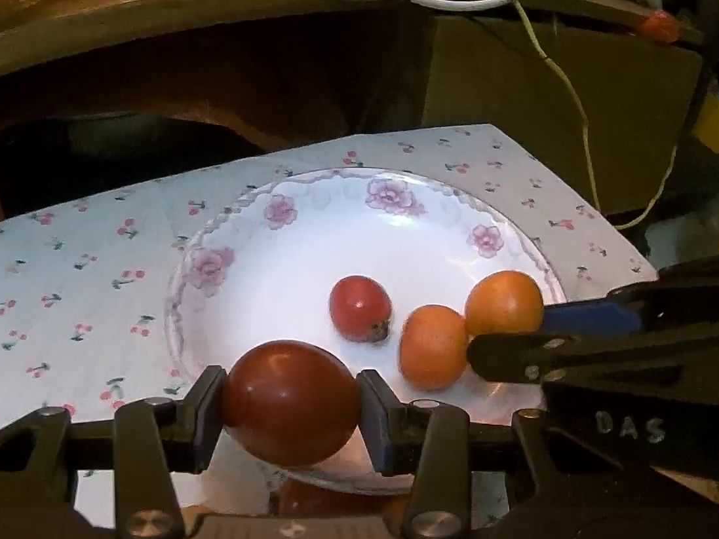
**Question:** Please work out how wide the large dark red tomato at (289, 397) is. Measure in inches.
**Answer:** That'd be about 1.5in.

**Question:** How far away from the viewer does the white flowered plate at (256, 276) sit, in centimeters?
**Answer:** It's roughly 24.6cm from the lens.

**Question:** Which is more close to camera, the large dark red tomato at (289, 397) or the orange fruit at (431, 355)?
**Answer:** That's the large dark red tomato.

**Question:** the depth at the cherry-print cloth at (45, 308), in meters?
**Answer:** I'd say 0.244m.

